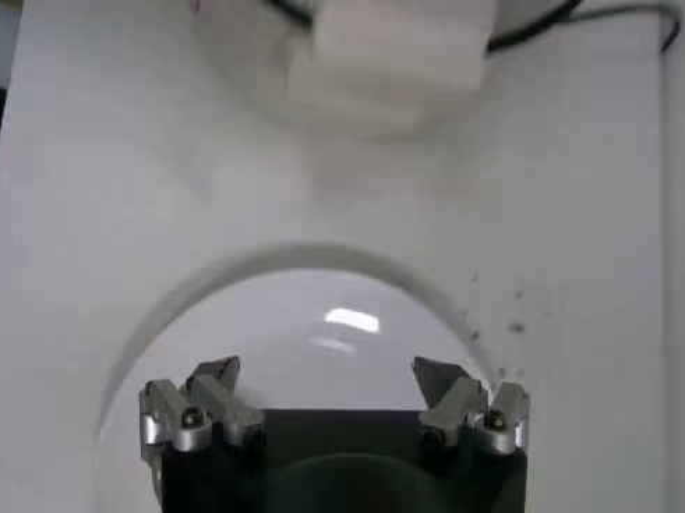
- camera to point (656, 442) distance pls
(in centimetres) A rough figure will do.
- About 43 cm.
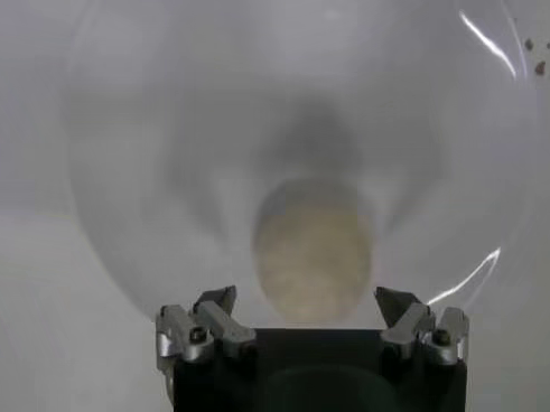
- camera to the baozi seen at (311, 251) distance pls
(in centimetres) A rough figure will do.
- About 27 cm.
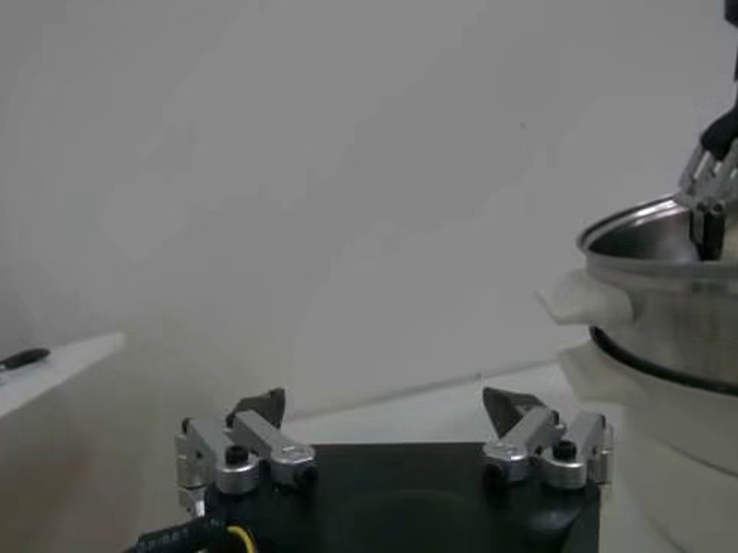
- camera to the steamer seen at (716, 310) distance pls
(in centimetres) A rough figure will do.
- About 25 cm.
